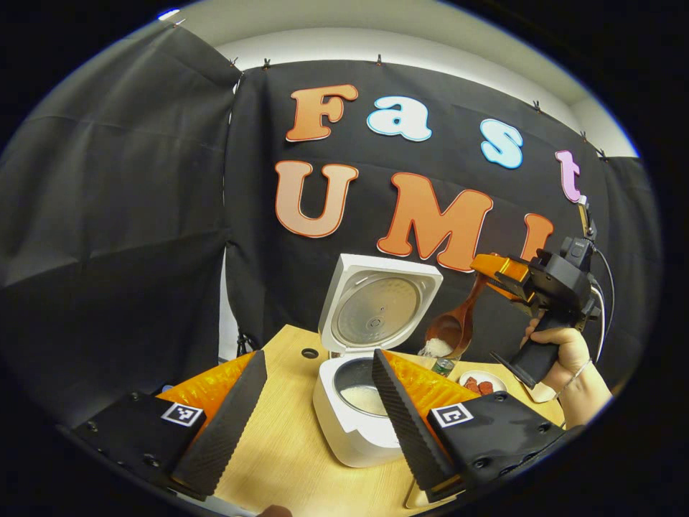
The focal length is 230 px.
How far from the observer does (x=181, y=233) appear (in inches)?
23.68

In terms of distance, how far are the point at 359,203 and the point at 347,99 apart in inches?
18.18

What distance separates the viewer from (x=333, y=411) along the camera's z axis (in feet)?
0.982

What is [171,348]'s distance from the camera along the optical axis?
0.609 metres

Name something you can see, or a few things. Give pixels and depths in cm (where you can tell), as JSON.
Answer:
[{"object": "small clear bottle", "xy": [443, 367]}, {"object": "white rice cooker", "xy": [352, 424], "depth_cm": 26.6}, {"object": "white plate", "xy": [482, 382], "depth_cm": 54.3}, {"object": "wooden spoon", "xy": [456, 323], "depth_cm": 30.5}, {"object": "pale wooden tabletop", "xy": [288, 459]}]

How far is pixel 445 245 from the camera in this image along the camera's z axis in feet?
2.263

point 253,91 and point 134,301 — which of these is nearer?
point 134,301

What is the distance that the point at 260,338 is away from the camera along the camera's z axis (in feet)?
3.316

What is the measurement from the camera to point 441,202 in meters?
0.663

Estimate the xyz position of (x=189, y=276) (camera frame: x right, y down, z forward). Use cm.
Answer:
(-54.0, 7.3, 66.6)

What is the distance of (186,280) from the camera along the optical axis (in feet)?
2.162

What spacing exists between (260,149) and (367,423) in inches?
39.11

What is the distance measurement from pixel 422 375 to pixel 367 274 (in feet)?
0.887

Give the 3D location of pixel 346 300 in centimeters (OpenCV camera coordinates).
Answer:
(0.4, 8.1, 38.5)

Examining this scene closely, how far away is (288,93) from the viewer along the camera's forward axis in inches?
26.57

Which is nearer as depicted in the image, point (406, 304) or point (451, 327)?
point (451, 327)

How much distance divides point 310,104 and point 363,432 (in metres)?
1.032

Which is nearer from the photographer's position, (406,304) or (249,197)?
(406,304)
